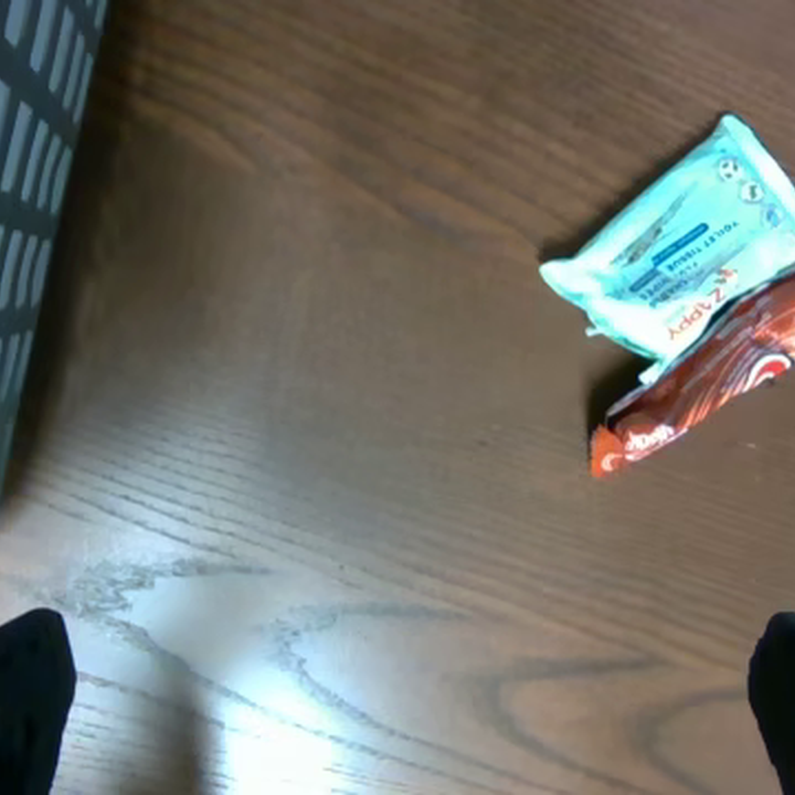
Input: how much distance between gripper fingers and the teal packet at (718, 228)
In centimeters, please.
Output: ~30.7 centimeters
